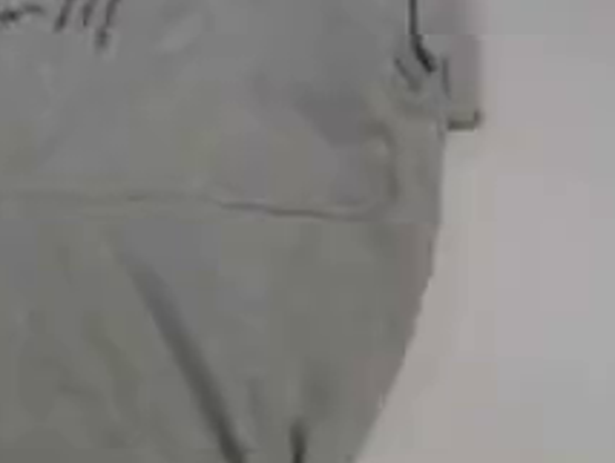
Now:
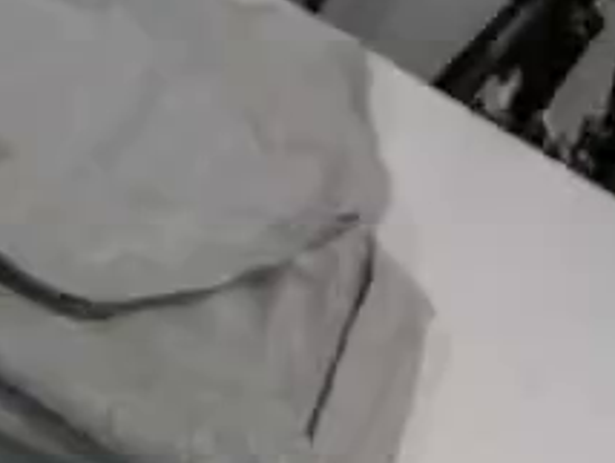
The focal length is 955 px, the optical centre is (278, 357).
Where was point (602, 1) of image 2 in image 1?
out of view
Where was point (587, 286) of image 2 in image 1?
out of view
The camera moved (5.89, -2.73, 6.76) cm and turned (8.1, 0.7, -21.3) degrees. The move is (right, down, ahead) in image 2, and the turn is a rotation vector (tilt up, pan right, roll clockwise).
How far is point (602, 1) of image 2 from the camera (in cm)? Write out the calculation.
In image 1: out of view, so can't triangulate
Depth ≈ 95.3 cm
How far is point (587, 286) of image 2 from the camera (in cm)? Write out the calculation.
In image 1: out of view, so can't triangulate
Depth ≈ 51.7 cm
